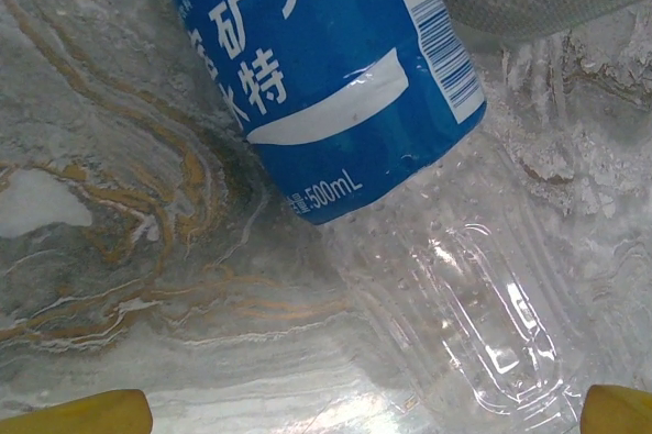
Q: The blue-labelled bottle at (364, 151): offset from the fingertips, in the hand frame?
1) 0 mm to the right, then 49 mm down, then 32 mm forward 2) 0 mm to the right, then 49 mm up, then 32 mm forward
A: 2
